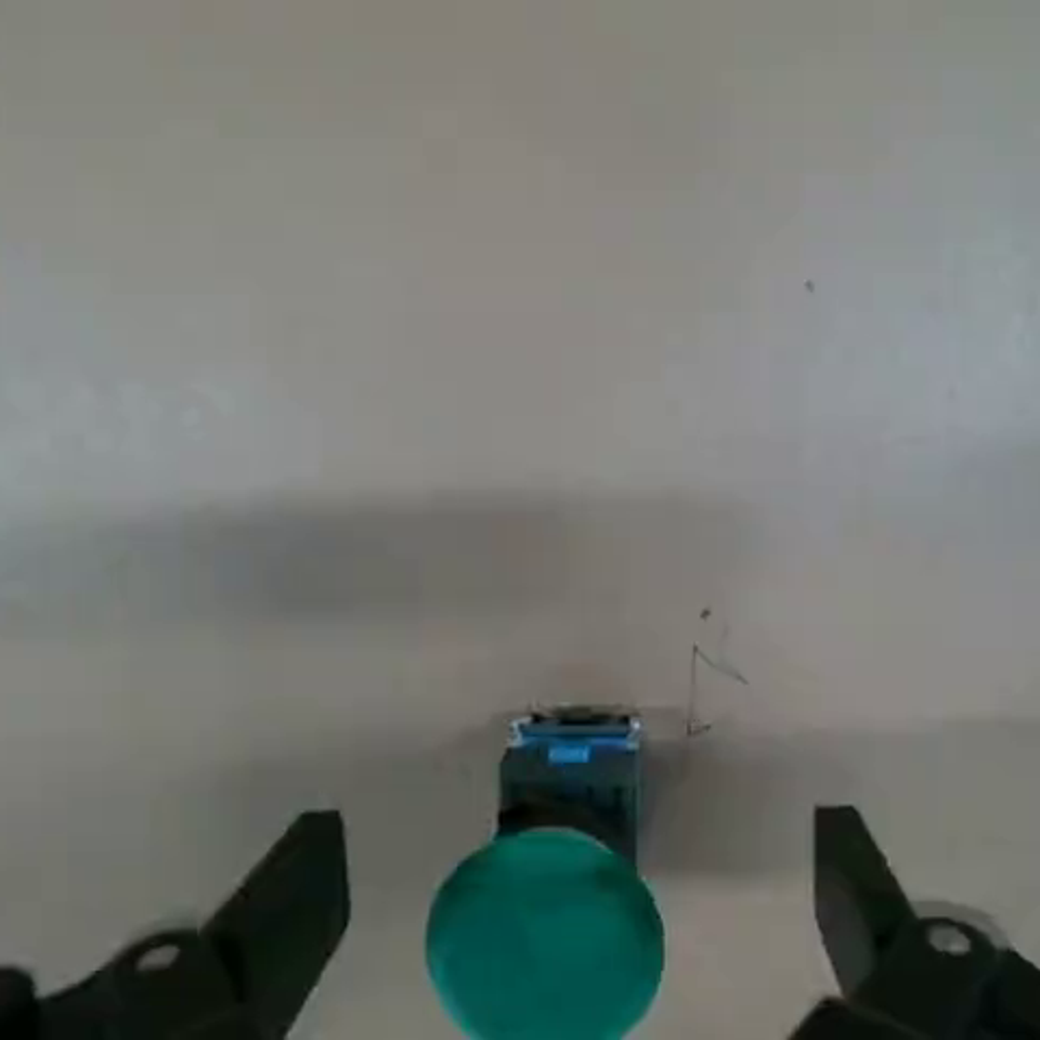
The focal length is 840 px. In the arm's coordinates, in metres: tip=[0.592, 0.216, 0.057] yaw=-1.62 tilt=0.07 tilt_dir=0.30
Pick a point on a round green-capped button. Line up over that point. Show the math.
Round green-capped button: at (549, 932)
Going straight down, the gripper lands at: (587, 817)
Error right in the image: about -0.004 m
Error up in the image: about -0.006 m
Image right, in the arm's axes = (cos(yaw), sin(yaw)) = (cos(-1.62), sin(-1.62)) = (-0.049, -0.999)
Image up, in the arm's axes = (-sin(yaw), cos(yaw)) = (0.999, -0.049)
Move = error right * image right + error up * image up = -0.004 * (-0.049, -0.999) + (-0.006) * (0.999, -0.049) = (-0.006, 0.004) m
Target = tip + move = (0.592, 0.216) + (-0.006, 0.004) = (0.586, 0.220) m
Length of the move = sqrt((-0.006)^2 + 0.004^2) = 0.007 m
Lined up already (within 0.02 m)? 0.007 < 0.02, so yes
